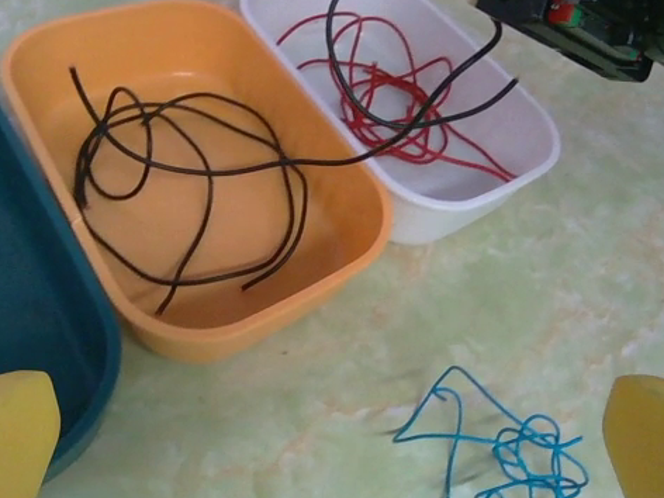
Q1. In standard image coordinates, is the x value of the white bin @ (x=446, y=203) greater than half the image width?
A1. yes

Q2. Hooking the white bin @ (x=446, y=203) and towing it leftward across the picture would take it which way, toward the centre or away from the centre?
A2. toward the centre

